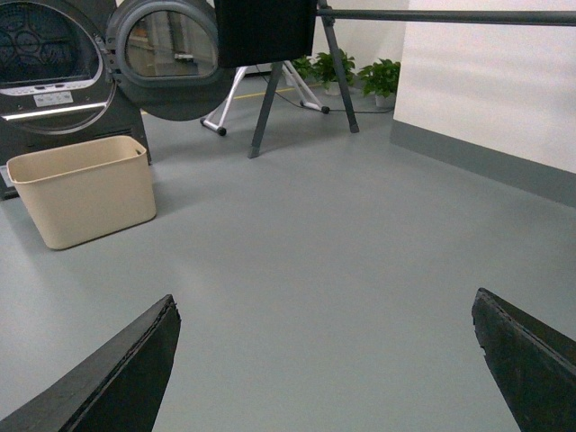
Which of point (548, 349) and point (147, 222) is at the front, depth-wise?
Point (548, 349)
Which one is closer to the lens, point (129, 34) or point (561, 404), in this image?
Point (561, 404)
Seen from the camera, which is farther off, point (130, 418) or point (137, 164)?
Point (137, 164)
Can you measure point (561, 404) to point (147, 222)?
124.4 centimeters
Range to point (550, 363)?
7.3 centimeters
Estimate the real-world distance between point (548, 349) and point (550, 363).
0.3 centimeters
